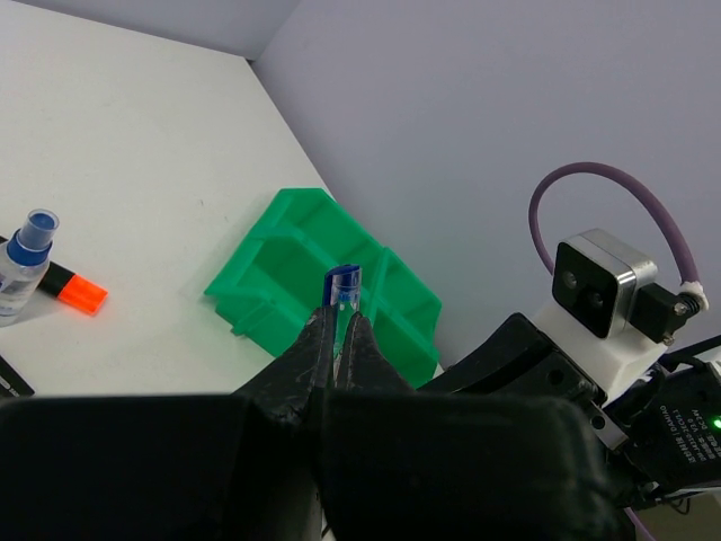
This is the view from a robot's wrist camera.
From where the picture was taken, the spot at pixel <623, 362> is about 205 mm away.
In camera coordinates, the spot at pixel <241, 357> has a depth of 492 mm.
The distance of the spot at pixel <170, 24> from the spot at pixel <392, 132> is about 388 mm.
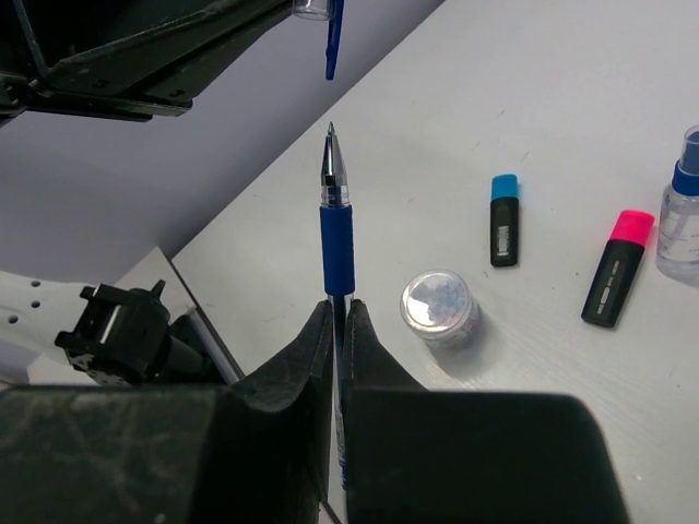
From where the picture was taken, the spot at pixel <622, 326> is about 321 mm away.
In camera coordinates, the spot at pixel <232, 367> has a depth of 479 mm.
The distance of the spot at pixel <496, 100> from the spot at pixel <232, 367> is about 454 mm.
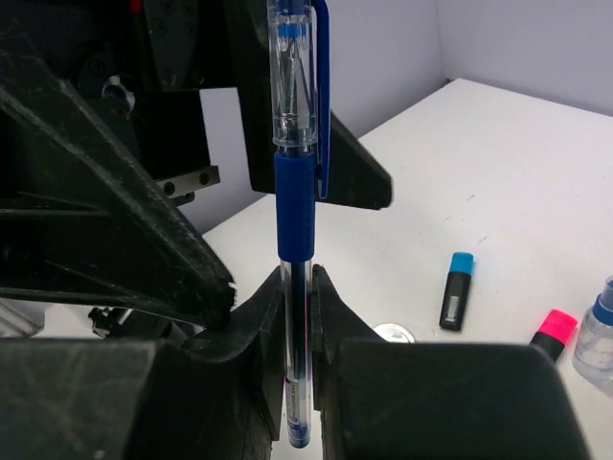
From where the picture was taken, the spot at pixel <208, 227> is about 776 mm away.
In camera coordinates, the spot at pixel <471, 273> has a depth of 469 mm.
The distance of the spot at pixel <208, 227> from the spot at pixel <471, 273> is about 520 mm.
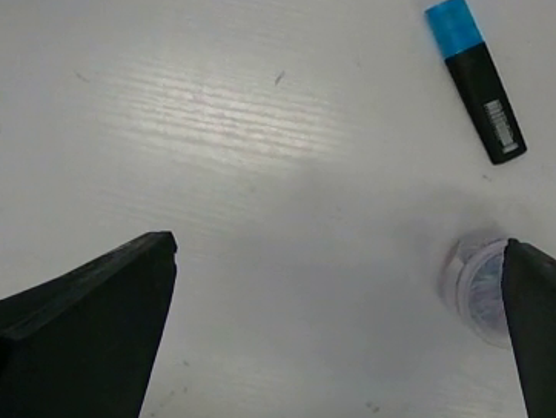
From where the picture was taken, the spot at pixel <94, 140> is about 374 mm away.
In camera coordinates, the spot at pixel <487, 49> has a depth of 349 mm.
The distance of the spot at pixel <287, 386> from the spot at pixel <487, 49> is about 240 mm.
